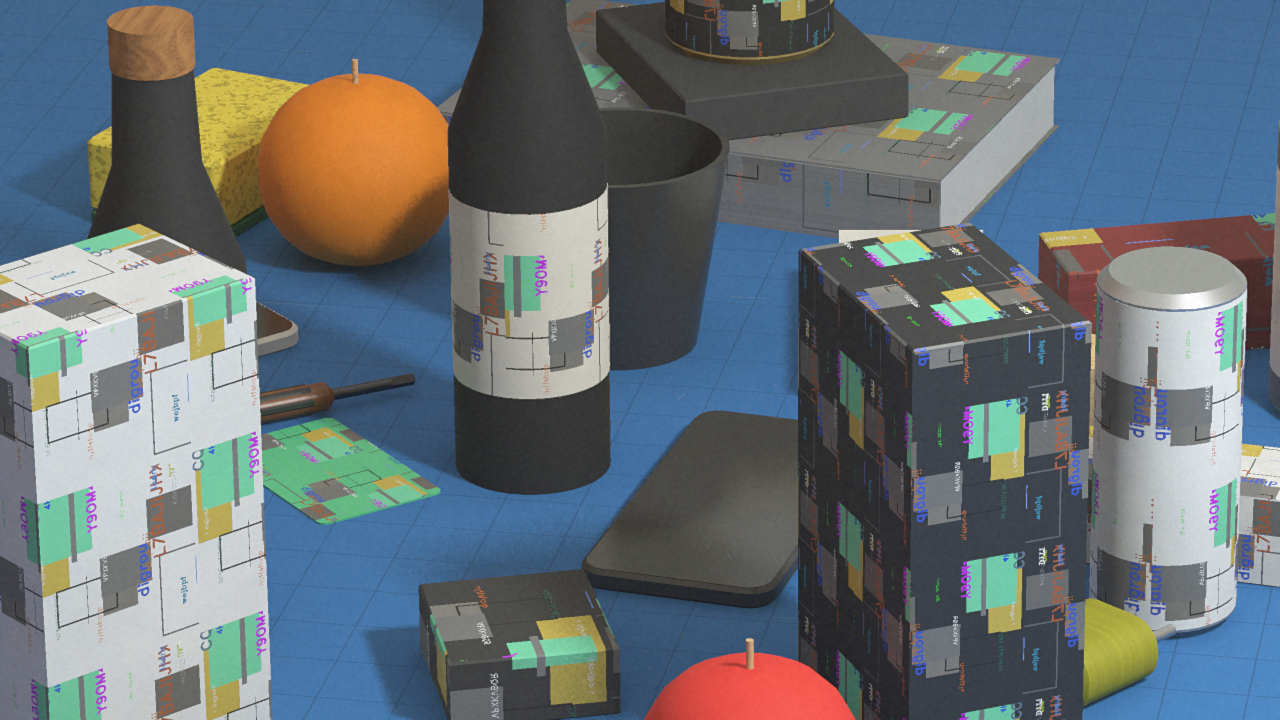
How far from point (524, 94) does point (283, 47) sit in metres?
0.536

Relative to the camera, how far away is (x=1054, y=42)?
260.5 cm

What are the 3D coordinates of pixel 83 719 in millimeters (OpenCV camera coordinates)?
(-188, 121, 1897)

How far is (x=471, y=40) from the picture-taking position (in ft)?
8.582

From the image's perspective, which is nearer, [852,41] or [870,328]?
[870,328]

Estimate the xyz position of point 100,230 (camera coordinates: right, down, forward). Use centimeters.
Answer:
(-19.0, -4.6, 197.6)

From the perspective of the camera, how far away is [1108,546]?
79.45 inches

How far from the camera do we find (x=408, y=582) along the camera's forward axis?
2.074 meters

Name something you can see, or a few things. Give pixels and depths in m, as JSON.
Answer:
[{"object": "box", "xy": [941, 480], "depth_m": 1.857}, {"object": "screwdriver", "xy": [318, 397], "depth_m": 2.211}]

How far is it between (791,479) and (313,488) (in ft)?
0.601

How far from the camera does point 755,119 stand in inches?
94.48

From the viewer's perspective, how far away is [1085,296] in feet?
7.359

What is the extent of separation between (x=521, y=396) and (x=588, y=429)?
0.032 metres

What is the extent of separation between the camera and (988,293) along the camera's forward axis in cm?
187.9

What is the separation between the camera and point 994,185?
2434 mm

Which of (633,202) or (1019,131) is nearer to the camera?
(633,202)

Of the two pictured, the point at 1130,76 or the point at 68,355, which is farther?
the point at 1130,76

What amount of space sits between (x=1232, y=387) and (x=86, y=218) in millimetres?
618
